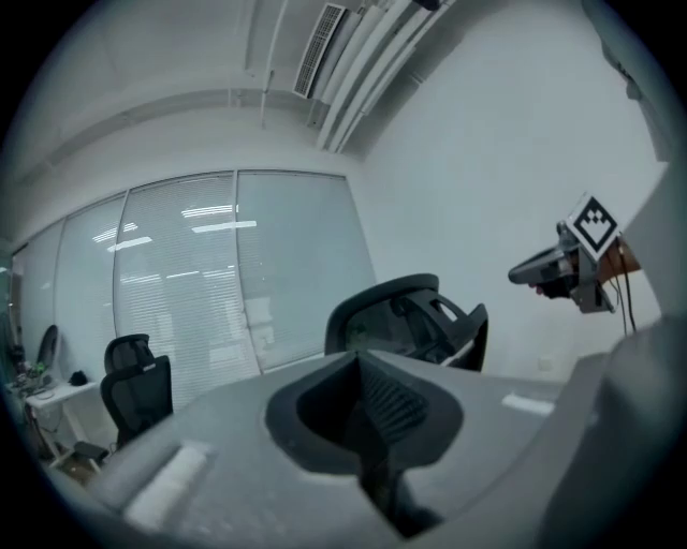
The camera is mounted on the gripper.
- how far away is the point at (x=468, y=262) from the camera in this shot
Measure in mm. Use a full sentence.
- The camera is separated from the point at (x=468, y=262) by 1159 mm.
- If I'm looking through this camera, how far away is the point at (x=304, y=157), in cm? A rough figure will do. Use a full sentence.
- Relative to the camera, the point at (x=304, y=157) sits at a depth of 181 cm.
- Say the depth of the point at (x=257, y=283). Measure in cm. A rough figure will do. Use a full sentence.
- Measured from the camera, the point at (x=257, y=283) is 129 cm away.
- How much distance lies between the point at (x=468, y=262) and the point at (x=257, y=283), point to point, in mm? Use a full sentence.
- The point at (x=257, y=283) lies at a distance from the point at (x=468, y=262) of about 1794 mm.
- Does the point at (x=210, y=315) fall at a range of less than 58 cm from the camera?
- no
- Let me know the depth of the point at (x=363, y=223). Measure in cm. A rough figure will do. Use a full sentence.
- From the lens, the point at (x=363, y=223) is about 200 cm away.
